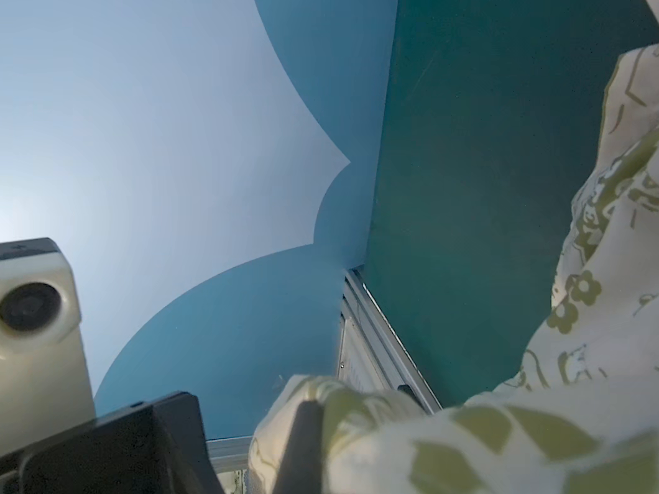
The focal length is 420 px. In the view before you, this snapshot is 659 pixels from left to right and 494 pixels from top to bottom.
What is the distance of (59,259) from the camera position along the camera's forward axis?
0.536 ft

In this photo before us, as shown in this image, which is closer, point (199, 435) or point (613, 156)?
point (199, 435)

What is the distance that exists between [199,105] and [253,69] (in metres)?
0.08

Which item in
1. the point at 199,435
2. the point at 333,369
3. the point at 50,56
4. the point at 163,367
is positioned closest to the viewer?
the point at 199,435

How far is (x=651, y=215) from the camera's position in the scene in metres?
0.16

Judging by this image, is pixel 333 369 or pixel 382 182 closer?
pixel 382 182

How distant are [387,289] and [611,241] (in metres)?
0.37

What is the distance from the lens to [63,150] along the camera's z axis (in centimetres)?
49.8

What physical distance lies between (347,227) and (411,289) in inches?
7.78

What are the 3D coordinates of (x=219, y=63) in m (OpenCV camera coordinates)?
(-0.140, -0.221, 0.504)

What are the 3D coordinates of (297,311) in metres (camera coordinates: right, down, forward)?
(-0.051, 0.090, 0.683)

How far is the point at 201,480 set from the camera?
0.488 ft

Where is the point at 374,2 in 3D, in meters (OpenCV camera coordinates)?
(0.059, -0.302, 0.516)

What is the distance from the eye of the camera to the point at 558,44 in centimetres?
26.2

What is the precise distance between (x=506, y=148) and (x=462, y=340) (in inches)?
6.40

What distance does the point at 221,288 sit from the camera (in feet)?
2.07

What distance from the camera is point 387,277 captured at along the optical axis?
1.751 ft

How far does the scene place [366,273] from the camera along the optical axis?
0.60 m

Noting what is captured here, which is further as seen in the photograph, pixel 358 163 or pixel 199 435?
pixel 358 163

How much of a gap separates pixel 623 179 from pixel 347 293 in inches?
20.06

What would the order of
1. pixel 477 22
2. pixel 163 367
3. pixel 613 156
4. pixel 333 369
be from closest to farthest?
pixel 613 156, pixel 477 22, pixel 163 367, pixel 333 369

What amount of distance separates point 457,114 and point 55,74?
0.46 meters

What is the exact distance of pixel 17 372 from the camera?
16.5 cm
